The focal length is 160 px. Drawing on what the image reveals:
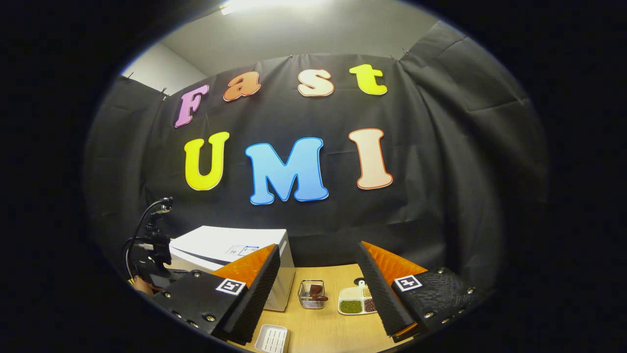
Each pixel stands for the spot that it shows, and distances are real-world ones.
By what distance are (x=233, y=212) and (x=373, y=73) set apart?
1.115 metres

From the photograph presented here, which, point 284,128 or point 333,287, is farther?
point 284,128

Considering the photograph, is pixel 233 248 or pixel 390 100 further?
pixel 390 100

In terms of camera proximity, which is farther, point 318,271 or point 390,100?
point 390,100

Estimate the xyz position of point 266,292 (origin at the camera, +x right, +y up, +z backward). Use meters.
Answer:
(-0.036, -0.095, -0.082)

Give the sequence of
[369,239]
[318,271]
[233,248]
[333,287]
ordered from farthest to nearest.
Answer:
[369,239] → [318,271] → [333,287] → [233,248]

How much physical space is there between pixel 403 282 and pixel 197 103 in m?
1.125

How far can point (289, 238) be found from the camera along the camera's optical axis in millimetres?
627

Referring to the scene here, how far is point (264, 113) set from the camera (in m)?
0.643

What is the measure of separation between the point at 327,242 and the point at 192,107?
3.755 ft

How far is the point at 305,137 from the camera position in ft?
2.124

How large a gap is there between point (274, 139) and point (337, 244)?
1.908 ft

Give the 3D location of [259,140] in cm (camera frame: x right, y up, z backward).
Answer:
(-24.3, 19.5, -64.1)

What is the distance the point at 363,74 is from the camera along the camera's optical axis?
66.0cm

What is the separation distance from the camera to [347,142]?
64.9cm

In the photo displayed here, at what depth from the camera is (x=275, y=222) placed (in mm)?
635

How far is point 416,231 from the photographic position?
59.4 centimetres

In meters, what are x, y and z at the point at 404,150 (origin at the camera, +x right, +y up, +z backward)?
(0.415, 0.151, -0.629)

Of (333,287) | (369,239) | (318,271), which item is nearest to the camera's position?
(333,287)

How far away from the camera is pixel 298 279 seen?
491 mm

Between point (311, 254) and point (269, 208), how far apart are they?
0.958ft

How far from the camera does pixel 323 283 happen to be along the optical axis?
1.257ft

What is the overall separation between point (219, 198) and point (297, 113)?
568 millimetres
